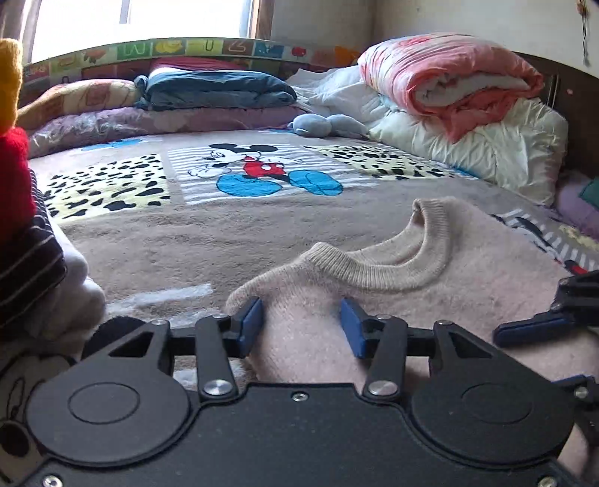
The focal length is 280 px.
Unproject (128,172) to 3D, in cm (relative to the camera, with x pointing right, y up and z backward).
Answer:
(-31.5, 12.8, -42.9)

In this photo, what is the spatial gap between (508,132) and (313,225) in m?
0.673

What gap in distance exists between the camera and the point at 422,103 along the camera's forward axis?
656 millimetres

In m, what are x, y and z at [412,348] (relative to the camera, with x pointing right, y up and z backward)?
(0.041, -0.040, -0.093)

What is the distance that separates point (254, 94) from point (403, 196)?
2.410 ft

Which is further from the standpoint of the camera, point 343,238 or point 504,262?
point 343,238

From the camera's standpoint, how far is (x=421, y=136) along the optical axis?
72.5 cm

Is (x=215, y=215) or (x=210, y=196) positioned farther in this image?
(x=210, y=196)

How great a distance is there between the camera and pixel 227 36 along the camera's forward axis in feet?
3.448

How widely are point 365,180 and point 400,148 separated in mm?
415

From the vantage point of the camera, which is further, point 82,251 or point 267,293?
point 82,251

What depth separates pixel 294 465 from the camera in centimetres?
3.9

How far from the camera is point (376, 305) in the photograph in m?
0.158

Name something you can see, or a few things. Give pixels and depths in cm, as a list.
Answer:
- grey plush toy (330, 126): 80.2 cm
- blue folded blanket (213, 90): 81.3 cm
- cartoon blanket (150, 232): 25.4 cm
- rolled pink quilt (449, 82): 62.4 cm
- beige-pink knit sweater (468, 281): 17.2 cm

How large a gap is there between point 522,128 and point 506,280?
708 millimetres

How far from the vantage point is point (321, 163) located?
51.8cm

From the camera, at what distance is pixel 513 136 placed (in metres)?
0.552

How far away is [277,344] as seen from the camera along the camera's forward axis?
0.418 ft
